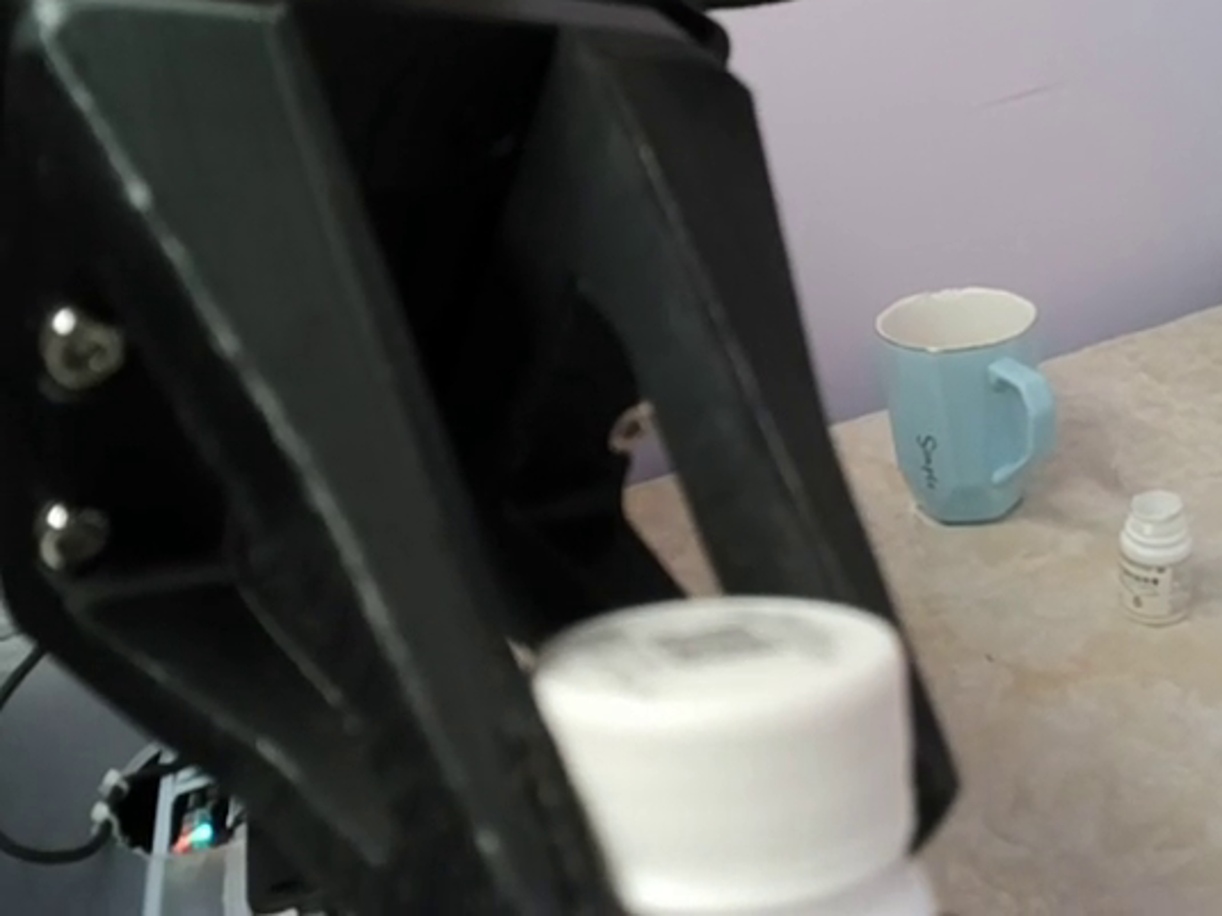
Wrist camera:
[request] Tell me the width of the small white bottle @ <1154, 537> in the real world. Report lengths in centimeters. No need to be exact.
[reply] about 3 cm
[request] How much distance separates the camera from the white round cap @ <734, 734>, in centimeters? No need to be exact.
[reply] about 6 cm
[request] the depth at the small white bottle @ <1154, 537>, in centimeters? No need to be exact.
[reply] about 50 cm
